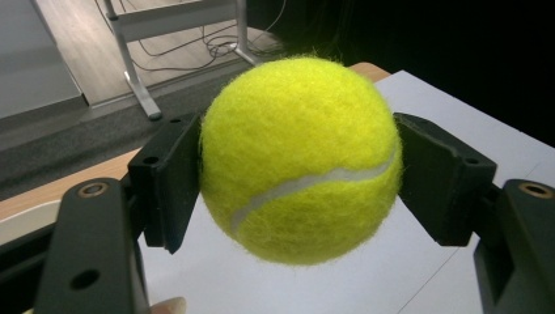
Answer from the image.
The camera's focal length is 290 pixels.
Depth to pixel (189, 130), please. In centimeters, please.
~9.6 cm
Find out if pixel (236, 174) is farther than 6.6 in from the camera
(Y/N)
N
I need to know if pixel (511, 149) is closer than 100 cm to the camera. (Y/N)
Y
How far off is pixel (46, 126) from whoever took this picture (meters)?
~1.460 m
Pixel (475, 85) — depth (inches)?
~44.5 in
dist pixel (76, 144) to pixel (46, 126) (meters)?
~0.247 m
